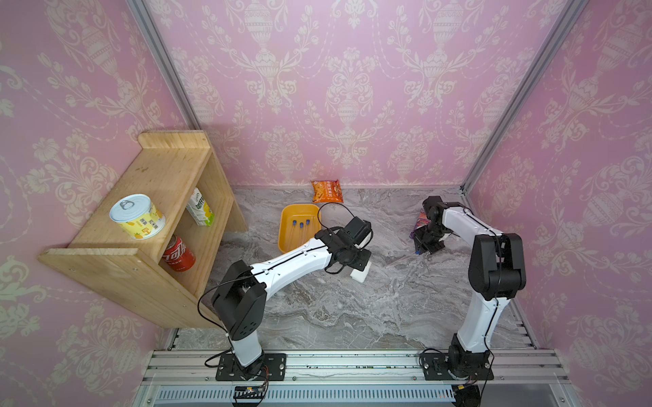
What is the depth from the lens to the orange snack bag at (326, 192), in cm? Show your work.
Opposite edges: (312, 192), (341, 191)
Actual span: about 13.9 cm
Span in the image = sqrt((341 - 312)^2 + (192 - 191)^2) = 29 px
Focal length: about 250 px
Distance = focal length * actual span / span in the image = 250 * 13.9 / 29 = 119.8 cm
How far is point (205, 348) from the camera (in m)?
0.795
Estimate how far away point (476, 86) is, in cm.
88.5
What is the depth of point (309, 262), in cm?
54.1
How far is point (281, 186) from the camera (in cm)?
126.2
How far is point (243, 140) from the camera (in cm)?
106.1
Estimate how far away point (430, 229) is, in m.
0.826
